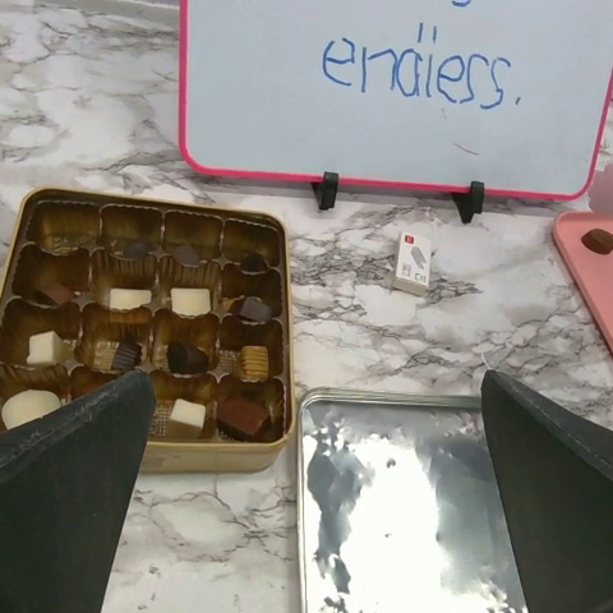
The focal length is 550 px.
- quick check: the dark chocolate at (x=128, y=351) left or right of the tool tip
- Pretty sure it's left.
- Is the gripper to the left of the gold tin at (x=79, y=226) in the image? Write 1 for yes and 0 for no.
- 0
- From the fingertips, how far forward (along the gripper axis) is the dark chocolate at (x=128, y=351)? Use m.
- I'd say 0.130 m.
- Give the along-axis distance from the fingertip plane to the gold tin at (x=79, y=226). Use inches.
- 8.7 in along the approach axis.
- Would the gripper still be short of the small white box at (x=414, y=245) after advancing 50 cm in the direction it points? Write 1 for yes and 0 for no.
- 0
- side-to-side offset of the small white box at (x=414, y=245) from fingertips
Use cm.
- 7.5 cm to the right, more or less.
